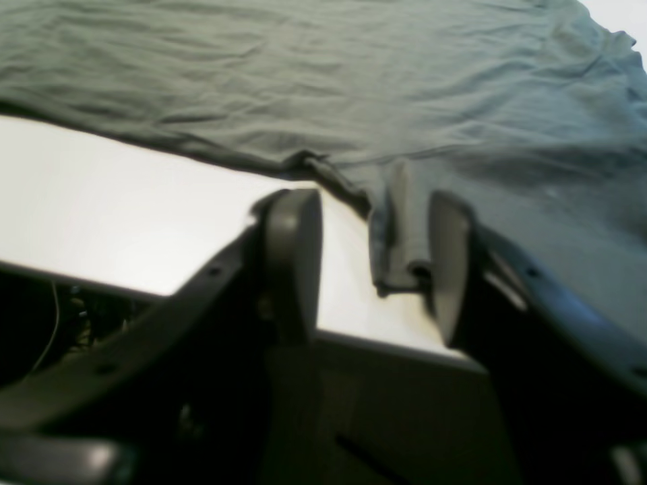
Find the depth of the worktop at (104, 195). In centimeters, please. Number only. 19.2
Find the depth of the T-shirt at (339, 80). In centimeters, please. Number only. 27.9
Find the depth of the spot at pixel (195, 108). In centimeters, please. Number only. 23.8
Find the depth of the spot at pixel (410, 203). In centimeters, please. Number only. 17.8
Find the depth of the spot at pixel (151, 273). In centimeters, please. Number only. 16.4
Find the depth of the spot at pixel (576, 116). In centimeters, please. Number only. 26.9
